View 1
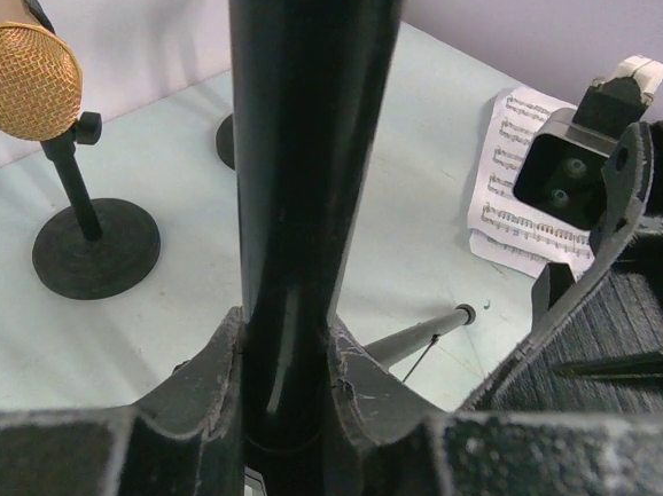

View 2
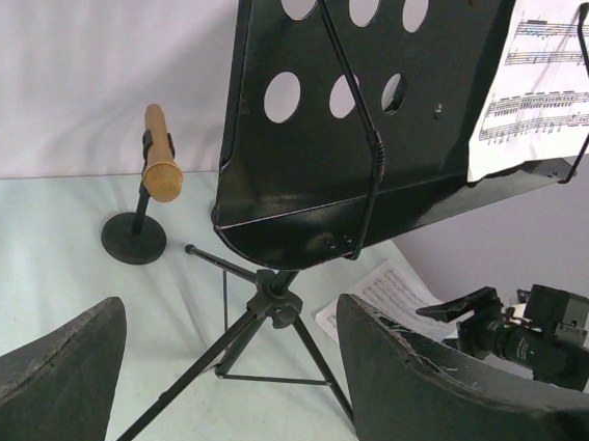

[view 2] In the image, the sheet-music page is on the right.
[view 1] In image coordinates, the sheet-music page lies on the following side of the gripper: right.
